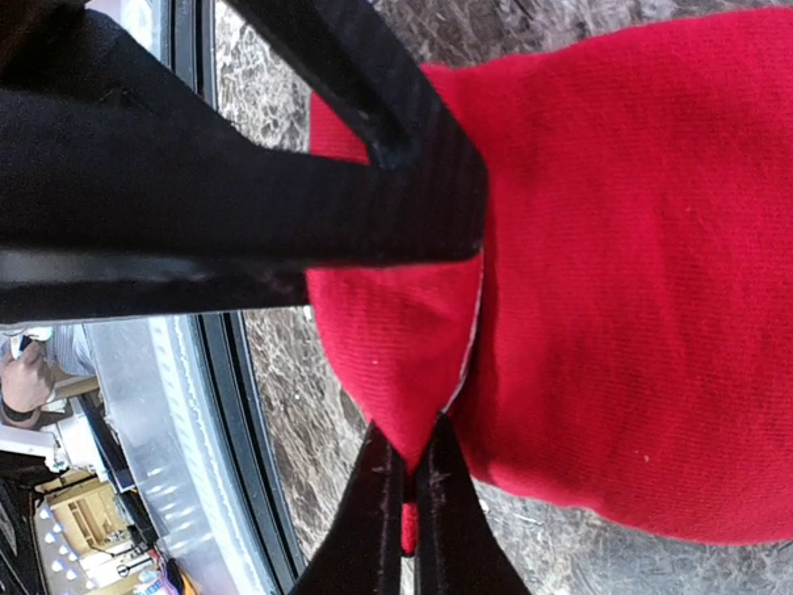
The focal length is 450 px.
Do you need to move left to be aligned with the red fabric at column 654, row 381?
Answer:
no
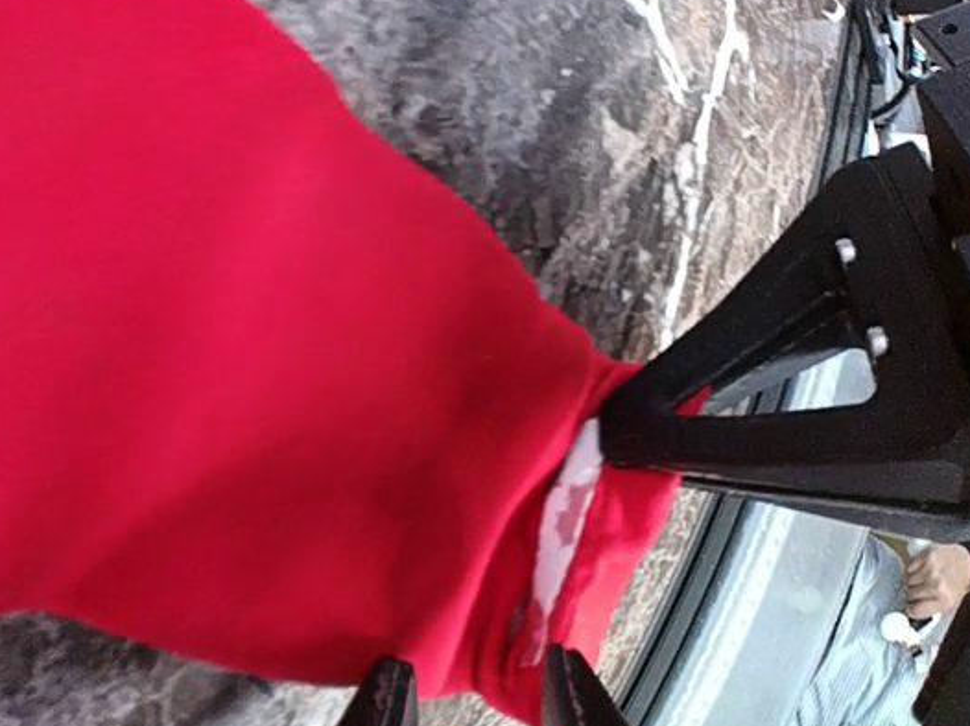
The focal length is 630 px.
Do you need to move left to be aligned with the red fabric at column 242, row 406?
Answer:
yes
